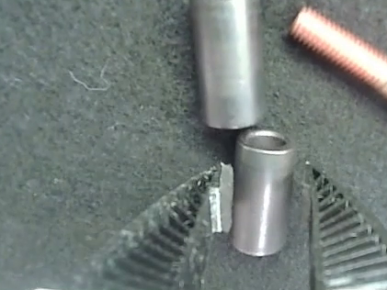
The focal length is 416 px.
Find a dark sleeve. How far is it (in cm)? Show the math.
Location: (261, 203)
Opposite edges: (259, 256), (267, 129)
Size in pixels = √((267 − 259)² + (256 − 129)²) = 127 px
True size ≈ 3.8 cm
Distance = focal length × true size / size in pixels = 416 × 3.8 / 127 = 12.4 cm
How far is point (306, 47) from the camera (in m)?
0.124
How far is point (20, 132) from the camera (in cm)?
13.4
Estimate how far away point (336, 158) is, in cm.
13.5
